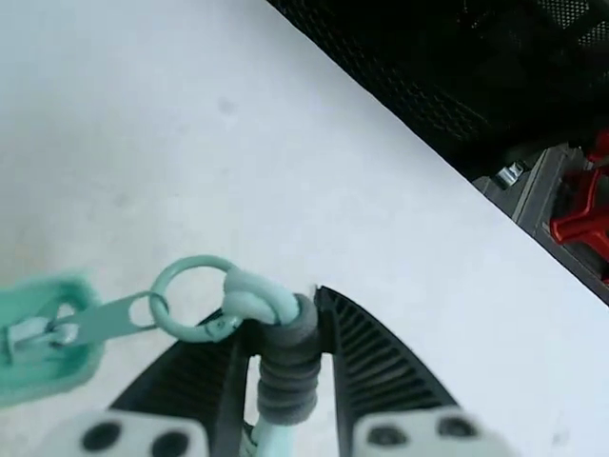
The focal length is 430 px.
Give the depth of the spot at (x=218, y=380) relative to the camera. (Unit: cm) 9.0 centimetres
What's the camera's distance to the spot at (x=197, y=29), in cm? 35.4 centimetres
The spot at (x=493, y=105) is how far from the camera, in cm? 48.8 centimetres
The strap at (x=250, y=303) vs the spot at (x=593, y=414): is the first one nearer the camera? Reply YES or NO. YES
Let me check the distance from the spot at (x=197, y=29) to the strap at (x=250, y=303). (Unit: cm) 31.6 centimetres
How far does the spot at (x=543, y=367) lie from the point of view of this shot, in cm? 39.5 centimetres
